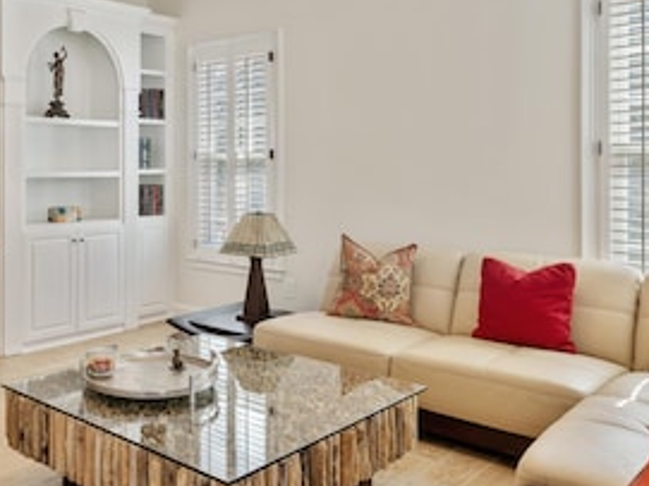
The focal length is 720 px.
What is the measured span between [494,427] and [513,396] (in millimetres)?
193

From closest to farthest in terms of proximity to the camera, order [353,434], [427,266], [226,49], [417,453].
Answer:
[353,434] → [417,453] → [427,266] → [226,49]

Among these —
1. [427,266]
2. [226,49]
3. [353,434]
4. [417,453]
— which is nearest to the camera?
[353,434]

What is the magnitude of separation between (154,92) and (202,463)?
4.23m

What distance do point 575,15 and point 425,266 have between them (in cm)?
163

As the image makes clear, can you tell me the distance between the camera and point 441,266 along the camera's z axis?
14.8 feet

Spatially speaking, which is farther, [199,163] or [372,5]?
[199,163]

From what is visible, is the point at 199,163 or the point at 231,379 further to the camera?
the point at 199,163

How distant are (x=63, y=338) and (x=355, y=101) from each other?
9.29ft

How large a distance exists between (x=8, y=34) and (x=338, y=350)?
3.18 meters

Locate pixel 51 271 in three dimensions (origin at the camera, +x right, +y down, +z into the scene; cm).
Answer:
(-207, 23, 527)

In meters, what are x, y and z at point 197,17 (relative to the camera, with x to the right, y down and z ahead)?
(-1.06, -1.91, 5.88)

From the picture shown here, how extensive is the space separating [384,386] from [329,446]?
0.65 meters

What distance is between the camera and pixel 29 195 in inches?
216

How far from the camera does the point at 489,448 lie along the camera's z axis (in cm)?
378

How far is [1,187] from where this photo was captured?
489 centimetres

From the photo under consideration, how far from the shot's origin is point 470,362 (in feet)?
12.5

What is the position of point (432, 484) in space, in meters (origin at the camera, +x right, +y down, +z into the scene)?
(0.43, 1.03, 3.47)

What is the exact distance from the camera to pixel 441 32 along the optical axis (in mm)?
4712

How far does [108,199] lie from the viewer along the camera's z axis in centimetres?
586

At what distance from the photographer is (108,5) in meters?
5.40

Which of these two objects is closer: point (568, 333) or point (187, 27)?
point (568, 333)

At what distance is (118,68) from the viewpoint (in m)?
5.59
